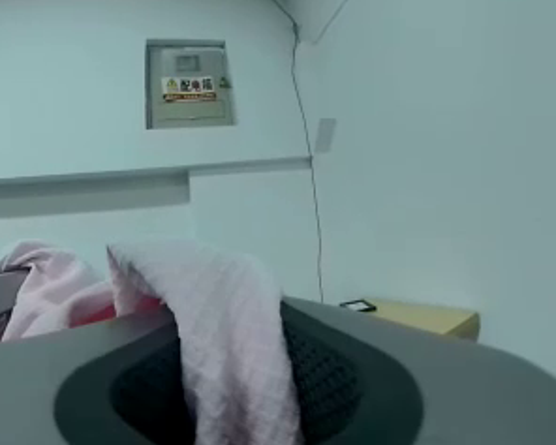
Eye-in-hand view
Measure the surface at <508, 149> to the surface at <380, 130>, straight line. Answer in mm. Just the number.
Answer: 535
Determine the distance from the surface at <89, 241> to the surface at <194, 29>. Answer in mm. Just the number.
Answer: 1240
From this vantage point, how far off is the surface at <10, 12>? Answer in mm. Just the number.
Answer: 889
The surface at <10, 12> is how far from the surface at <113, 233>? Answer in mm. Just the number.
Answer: 1400
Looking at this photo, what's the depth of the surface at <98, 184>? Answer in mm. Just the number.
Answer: 1196
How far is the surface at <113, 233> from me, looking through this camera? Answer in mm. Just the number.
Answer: 1213
